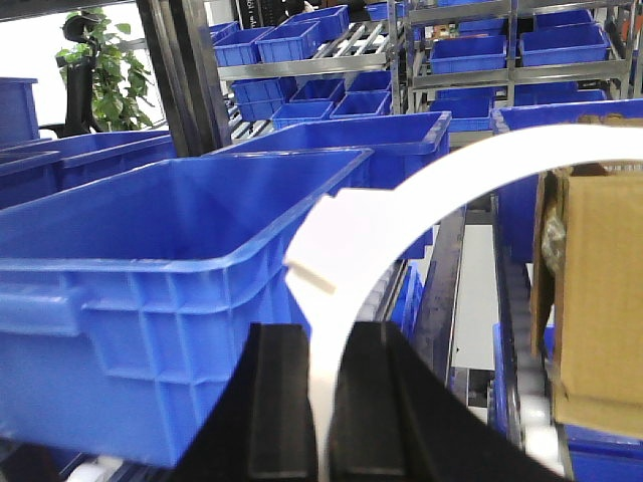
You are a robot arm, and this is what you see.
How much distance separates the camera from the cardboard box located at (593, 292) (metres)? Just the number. 0.317
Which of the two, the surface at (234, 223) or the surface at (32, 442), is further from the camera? surface at (234, 223)
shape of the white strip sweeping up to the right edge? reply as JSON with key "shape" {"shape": "curved"}
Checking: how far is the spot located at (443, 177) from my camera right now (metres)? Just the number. 0.104
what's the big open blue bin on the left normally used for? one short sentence It's used for holding and moving loose items.
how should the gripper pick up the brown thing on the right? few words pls Grip gently, don't crush it.
